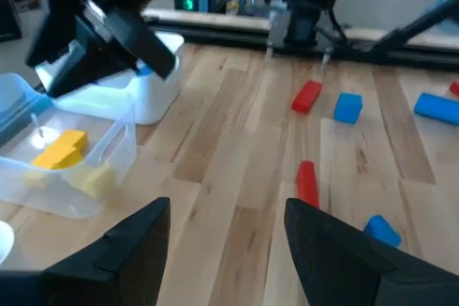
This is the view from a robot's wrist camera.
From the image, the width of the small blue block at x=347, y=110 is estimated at 3.4 cm.
